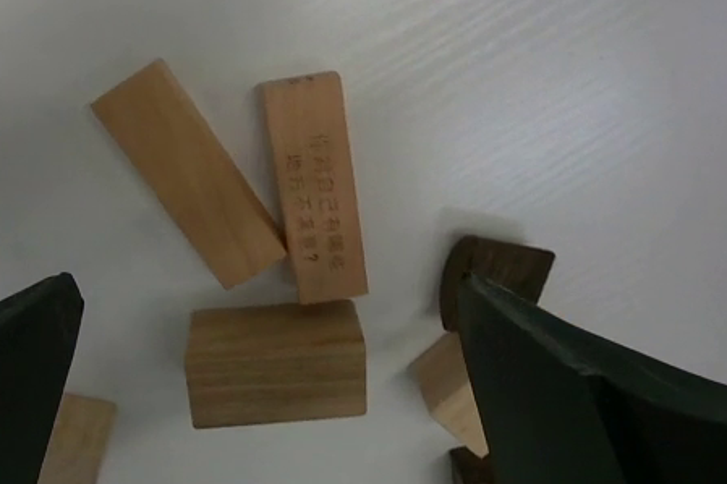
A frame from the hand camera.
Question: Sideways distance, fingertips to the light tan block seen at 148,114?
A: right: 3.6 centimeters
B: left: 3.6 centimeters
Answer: B

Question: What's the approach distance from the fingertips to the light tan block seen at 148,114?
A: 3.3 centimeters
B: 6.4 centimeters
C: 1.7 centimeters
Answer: B

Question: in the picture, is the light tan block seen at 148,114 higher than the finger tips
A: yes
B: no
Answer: A

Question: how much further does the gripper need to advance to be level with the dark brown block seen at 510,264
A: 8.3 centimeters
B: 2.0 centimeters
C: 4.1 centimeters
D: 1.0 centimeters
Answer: C

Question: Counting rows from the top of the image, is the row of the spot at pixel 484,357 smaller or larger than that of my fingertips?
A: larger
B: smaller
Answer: A

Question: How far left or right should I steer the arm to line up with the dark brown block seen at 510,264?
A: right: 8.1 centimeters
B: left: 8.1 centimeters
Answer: A

